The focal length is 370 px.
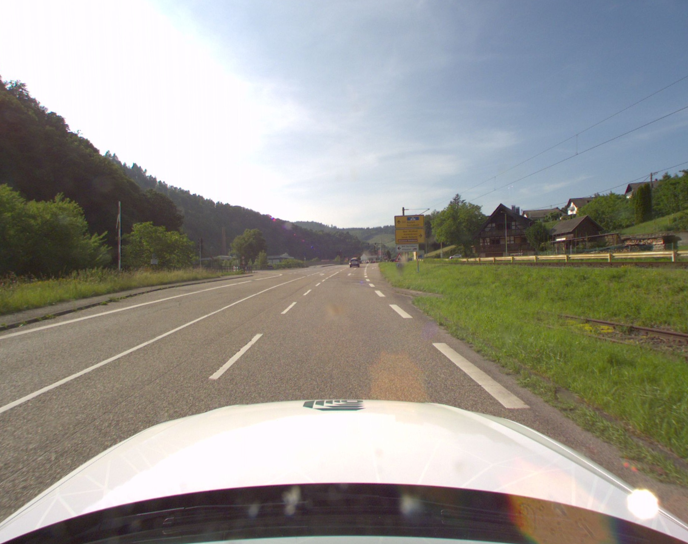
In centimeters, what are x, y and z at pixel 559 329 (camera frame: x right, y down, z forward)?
(371, 98, 655)

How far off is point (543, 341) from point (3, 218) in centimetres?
2919

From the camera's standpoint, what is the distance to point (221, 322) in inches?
340

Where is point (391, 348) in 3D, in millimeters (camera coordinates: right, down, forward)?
(771, 1251, 6166)

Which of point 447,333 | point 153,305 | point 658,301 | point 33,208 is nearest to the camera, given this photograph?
point 447,333

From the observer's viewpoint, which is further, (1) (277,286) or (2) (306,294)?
(1) (277,286)

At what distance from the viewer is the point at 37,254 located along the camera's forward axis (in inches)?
940

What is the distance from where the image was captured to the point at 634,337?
6.33 meters

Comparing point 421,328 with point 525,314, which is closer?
point 421,328

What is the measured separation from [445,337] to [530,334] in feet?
4.69

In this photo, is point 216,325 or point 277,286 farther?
point 277,286

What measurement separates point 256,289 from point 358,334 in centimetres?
1193

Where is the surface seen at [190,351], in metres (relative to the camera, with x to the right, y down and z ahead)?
(-2.51, 1.27, 5.89)

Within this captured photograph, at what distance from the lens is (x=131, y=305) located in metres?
11.7

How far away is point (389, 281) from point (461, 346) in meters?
17.8

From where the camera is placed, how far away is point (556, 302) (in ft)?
36.8

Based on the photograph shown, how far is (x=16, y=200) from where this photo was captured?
953 inches

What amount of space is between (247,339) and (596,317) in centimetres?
797

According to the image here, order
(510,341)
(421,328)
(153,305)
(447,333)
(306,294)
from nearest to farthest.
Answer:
(510,341)
(447,333)
(421,328)
(153,305)
(306,294)

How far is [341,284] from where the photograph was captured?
21215 mm

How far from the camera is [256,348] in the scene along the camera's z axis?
6.29m

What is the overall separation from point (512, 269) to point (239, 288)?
1318 centimetres

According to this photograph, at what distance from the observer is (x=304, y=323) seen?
848 centimetres
